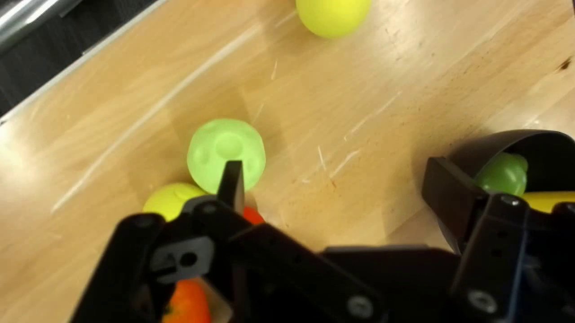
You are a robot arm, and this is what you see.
Of the point at <306, 146> and the point at <507, 126>, the one with the larger depth is the point at <507, 126>.
The estimated depth of the point at <287, 25> from the camera is 28.7 cm.
The point at <306, 146> and the point at <95, 113> are 18.4 cm apart.
Of the point at <95, 113> and the point at <443, 239>, the shallower in depth is the point at <95, 113>.
The camera sees the point at <386, 227> at a depth of 36.7 cm.
As far as I can tell, the point at <483, 244> is 8.4 cm from the camera.
